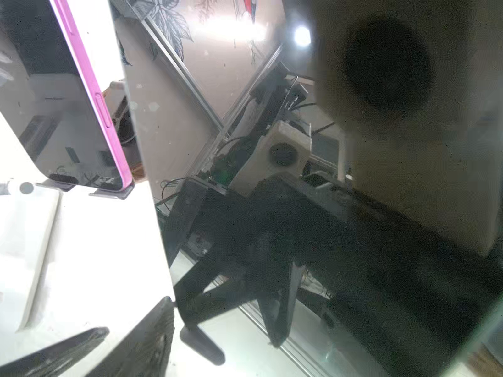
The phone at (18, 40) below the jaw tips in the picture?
no
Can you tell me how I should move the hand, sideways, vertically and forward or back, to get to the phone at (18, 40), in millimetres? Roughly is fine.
111 mm left, then 101 mm up, then 53 mm forward
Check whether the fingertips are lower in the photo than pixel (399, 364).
no
